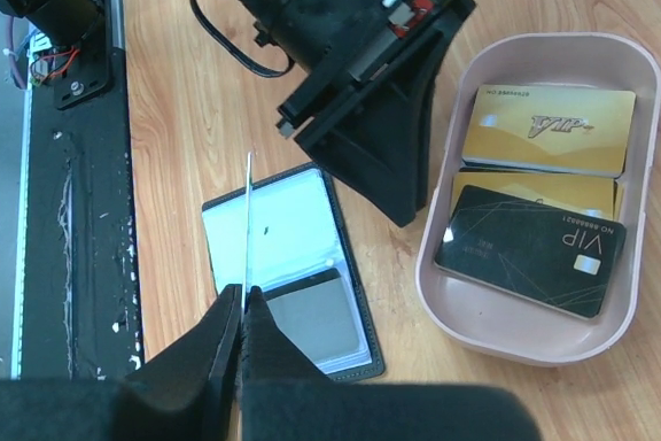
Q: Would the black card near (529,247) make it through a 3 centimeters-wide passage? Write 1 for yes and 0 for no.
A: 0
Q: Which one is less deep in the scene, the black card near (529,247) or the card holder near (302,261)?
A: black card
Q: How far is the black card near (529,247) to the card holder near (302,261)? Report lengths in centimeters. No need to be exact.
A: 14
